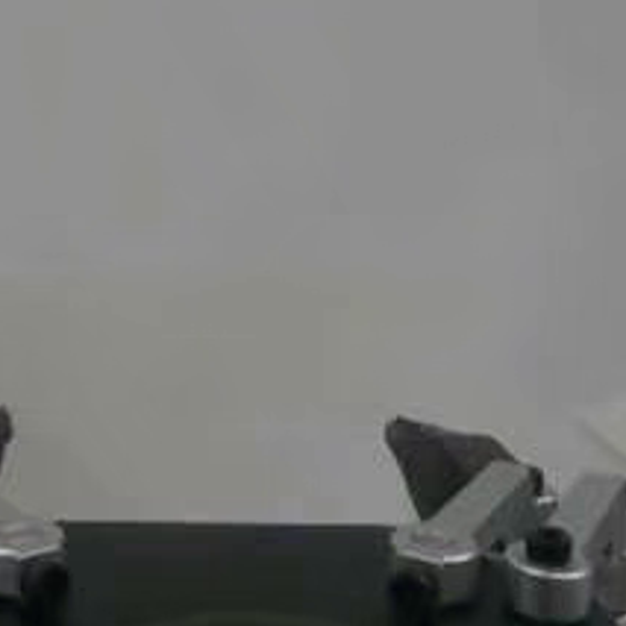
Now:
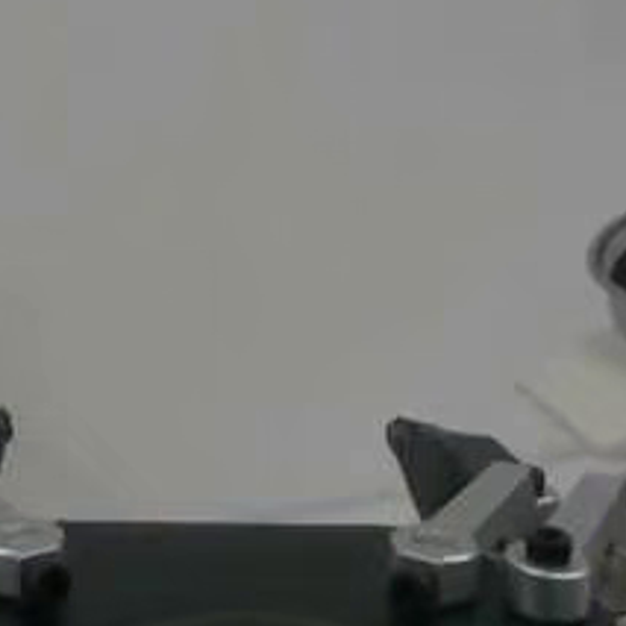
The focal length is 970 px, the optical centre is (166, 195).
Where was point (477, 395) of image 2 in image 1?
[520, 430]
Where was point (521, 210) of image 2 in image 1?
[571, 244]
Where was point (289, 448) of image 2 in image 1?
[327, 477]
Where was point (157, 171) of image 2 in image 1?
[202, 194]
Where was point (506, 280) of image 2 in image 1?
[554, 315]
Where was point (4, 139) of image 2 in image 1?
[50, 157]
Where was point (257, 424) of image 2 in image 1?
[295, 452]
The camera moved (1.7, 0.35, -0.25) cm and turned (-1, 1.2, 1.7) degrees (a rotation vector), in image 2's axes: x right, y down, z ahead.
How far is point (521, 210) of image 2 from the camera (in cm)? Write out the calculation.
Same point in image 1: (571, 244)
Lens distortion: small
With the camera's turn undone = (571, 244) rotated by (1, -1.2, -1.7) degrees = (548, 215)
Shift in x = 548 - 521 = 27 px
Pixels from centre = 548 - 166 = 382 px
Depth = (focal length * move right - pixels from centre * move ahead) / shift = (970 * 1.7 - 382 * (-0.25)) / 27 = (1649 - (-95.5)) / 27 = 1744.5 / 27 = 64.6 cm
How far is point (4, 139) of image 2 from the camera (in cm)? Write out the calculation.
Same point in image 1: (50, 157)
Lens distortion: small
With the camera's turn undone = (50, 157) rotated by (1, -1.2, -1.7) degrees = (28, 144)
Shift in x = 28 - 4 = 24 px
Pixels from centre = 28 - 166 = -138 px
Depth = (focal length * move right - pixels from centre * move ahead) / shift = (970 * 1.7 - (-138) * (-0.25)) / 24 = (1649 - 34.5) / 24 = 1614.5 / 24 = 67.3 cm
